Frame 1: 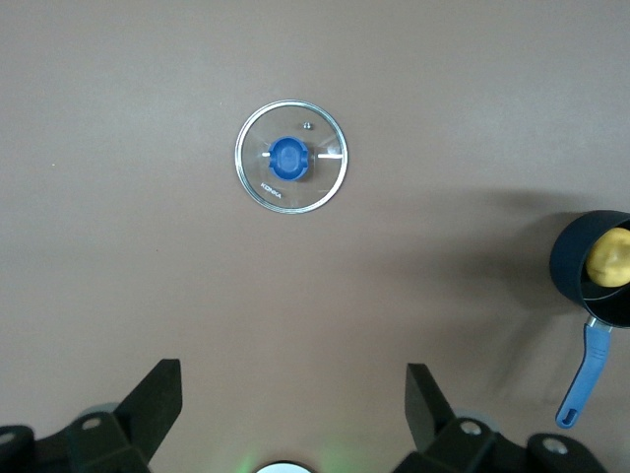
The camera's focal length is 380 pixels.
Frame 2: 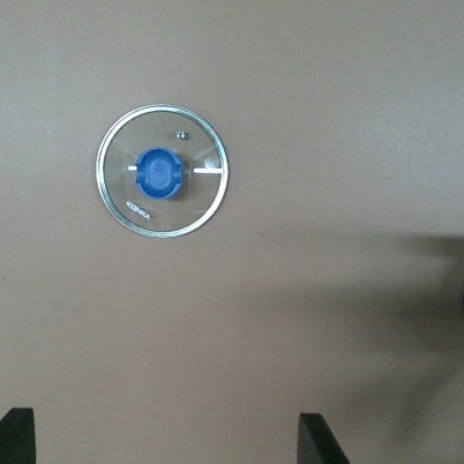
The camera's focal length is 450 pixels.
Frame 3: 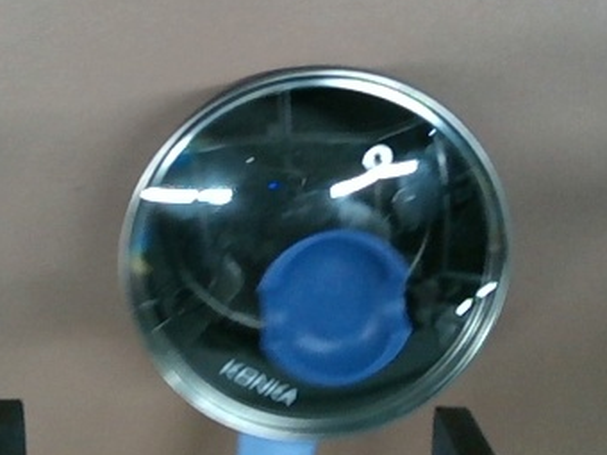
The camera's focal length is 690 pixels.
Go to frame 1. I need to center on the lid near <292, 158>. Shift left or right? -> left
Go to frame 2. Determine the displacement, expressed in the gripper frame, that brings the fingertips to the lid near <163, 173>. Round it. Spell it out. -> left by one inch, up by six inches, forward by fifteen inches
